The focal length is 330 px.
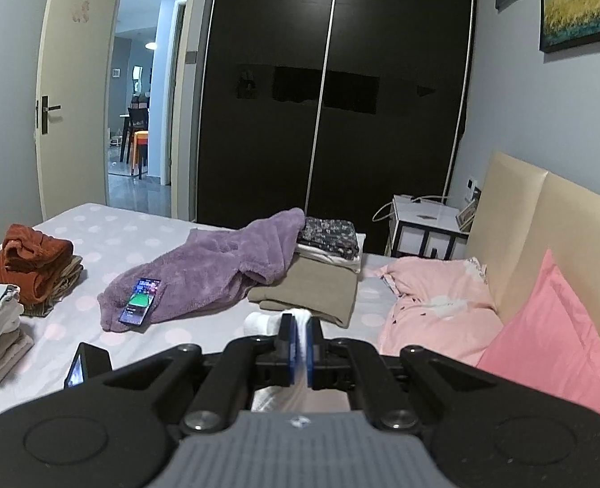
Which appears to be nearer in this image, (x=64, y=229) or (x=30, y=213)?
(x=64, y=229)

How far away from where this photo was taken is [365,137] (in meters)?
1.965

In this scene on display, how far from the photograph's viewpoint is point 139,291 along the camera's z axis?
814 millimetres

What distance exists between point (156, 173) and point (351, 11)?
103.26 inches

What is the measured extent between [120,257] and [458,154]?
1.852m

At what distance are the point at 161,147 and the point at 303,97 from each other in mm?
1996

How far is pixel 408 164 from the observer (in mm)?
1959

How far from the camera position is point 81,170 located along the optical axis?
7.025 ft

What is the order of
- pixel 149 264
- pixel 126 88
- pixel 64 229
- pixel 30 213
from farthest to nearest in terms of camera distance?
pixel 126 88
pixel 30 213
pixel 64 229
pixel 149 264

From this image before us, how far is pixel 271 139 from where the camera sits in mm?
2096

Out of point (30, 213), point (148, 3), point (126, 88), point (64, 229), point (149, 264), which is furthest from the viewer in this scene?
point (126, 88)

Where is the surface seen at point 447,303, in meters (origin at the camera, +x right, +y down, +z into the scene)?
(0.389, 0.156, 0.829)

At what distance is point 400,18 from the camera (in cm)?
167.1

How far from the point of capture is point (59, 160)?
6.252 feet

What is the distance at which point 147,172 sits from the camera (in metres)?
3.467

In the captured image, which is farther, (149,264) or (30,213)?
(30,213)

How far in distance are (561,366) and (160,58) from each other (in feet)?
13.089

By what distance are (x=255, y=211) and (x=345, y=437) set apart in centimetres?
226.6

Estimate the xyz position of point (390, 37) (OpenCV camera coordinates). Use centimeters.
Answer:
(54.2, -125.2, 173.1)

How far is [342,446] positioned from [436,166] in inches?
83.22

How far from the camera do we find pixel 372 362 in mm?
79

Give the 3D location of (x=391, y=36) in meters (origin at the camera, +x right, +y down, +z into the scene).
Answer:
(0.551, -1.262, 1.727)
